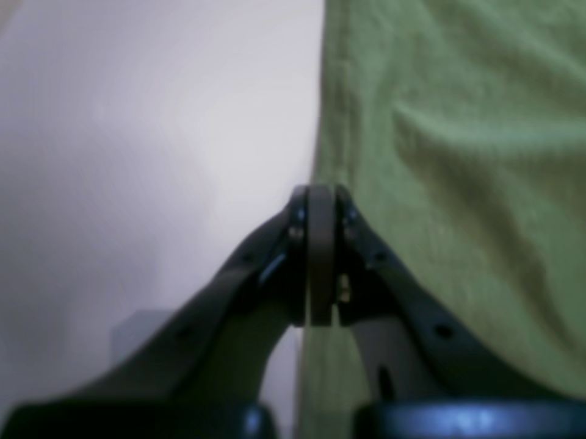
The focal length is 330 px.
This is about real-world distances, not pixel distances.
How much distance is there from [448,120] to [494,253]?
0.073m

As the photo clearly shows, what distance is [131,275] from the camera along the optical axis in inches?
7.24

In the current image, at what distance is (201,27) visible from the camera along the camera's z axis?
0.191 metres

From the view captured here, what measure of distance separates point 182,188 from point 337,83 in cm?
10.0

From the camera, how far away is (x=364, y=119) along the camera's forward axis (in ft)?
0.560

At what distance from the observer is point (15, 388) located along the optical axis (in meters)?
0.188

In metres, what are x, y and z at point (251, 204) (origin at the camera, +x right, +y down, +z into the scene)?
(-0.021, -0.008, 0.178)

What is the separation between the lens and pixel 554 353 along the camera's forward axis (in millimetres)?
151

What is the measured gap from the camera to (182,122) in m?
0.187

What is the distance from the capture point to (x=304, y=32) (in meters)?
0.182

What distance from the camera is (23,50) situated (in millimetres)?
207

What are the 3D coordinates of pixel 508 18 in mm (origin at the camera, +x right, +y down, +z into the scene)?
(116, -108, 169)

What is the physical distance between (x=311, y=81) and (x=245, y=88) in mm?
36

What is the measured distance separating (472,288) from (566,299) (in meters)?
0.045

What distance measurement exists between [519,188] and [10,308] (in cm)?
27.9

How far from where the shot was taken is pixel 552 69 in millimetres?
161

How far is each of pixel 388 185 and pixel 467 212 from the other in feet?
0.139

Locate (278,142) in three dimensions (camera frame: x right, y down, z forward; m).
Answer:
(-0.007, -0.041, 0.178)
